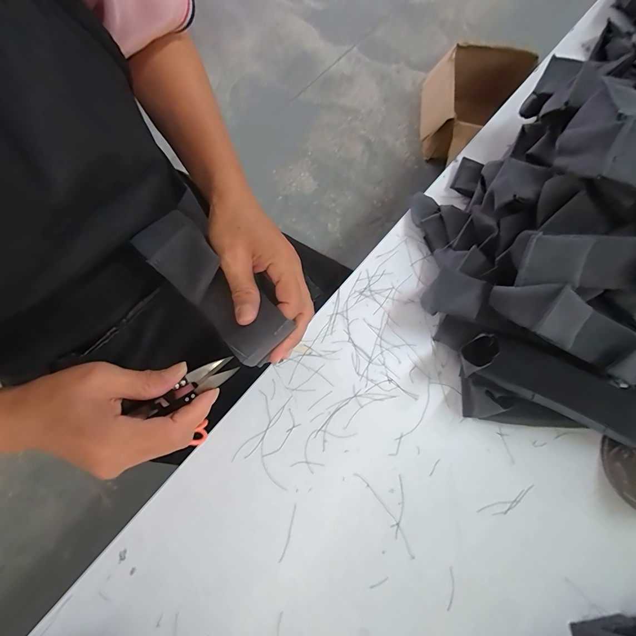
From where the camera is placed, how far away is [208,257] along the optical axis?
23.7cm

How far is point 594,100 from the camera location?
278 millimetres

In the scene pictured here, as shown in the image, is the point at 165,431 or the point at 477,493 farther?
the point at 477,493

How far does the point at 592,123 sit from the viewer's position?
0.891 ft

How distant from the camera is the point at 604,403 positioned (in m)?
0.301

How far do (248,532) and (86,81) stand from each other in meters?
0.365

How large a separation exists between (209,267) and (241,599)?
301 mm

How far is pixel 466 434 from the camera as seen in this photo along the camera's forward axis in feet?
1.116

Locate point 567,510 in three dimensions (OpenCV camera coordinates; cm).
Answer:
(25.3, 19.5, 32.9)

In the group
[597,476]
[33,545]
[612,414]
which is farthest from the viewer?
[33,545]

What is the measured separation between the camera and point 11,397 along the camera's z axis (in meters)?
0.199

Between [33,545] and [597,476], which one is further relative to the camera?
[33,545]

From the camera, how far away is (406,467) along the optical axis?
328 millimetres

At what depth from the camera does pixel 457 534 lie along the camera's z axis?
12.41 inches

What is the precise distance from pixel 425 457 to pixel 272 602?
0.637 ft

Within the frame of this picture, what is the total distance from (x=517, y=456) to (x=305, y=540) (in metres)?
0.231

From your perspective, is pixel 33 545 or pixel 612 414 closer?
pixel 612 414

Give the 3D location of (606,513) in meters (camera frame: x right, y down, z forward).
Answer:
(0.294, 0.199, 0.330)

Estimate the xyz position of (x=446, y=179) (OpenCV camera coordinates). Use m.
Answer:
(0.165, -0.178, 0.417)

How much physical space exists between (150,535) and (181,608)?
0.069m

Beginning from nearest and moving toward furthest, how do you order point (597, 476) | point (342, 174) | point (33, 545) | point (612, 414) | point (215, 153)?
point (215, 153) < point (612, 414) < point (597, 476) < point (33, 545) < point (342, 174)

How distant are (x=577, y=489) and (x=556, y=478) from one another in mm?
24

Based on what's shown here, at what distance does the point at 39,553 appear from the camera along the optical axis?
38.88 inches
